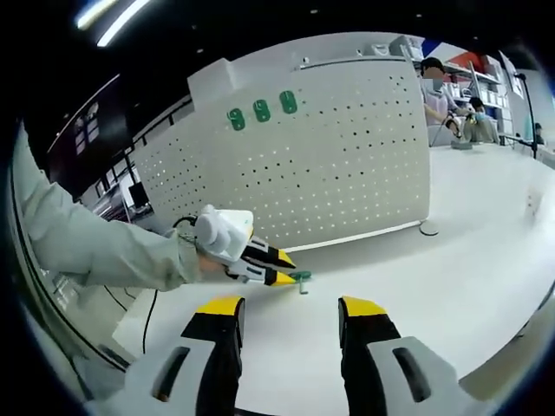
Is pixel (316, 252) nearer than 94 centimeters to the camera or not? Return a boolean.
true
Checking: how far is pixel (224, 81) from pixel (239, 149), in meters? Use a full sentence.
The segment joining pixel (224, 81) and pixel (239, 149) has a length of 2.686 meters.
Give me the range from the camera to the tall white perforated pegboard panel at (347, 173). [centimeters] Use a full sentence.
The camera is separated from the tall white perforated pegboard panel at (347, 173) by 33.5 centimeters.
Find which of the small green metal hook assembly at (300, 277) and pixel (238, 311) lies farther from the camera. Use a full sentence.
For the small green metal hook assembly at (300, 277) versus pixel (238, 311), the deeper object is the small green metal hook assembly at (300, 277).
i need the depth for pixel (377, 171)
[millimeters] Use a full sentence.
Measured from the camera, pixel (377, 171) is 325 millimeters away.
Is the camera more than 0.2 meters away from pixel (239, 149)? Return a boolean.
true
